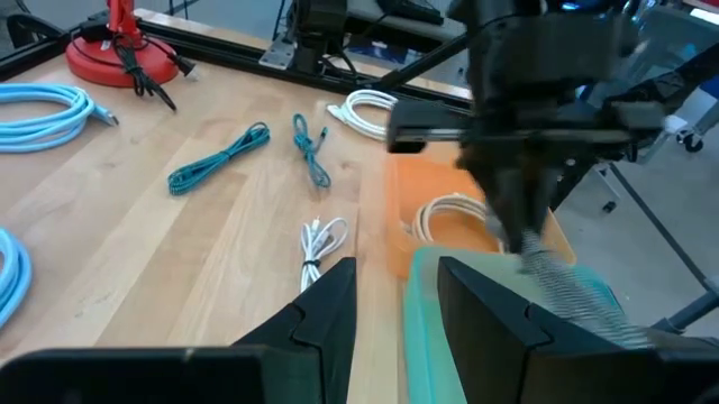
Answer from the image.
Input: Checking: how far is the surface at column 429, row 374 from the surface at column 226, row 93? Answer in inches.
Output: 21.2 in
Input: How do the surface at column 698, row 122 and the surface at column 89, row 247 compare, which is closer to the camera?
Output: the surface at column 89, row 247
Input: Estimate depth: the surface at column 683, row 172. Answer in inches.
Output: 122.4 in
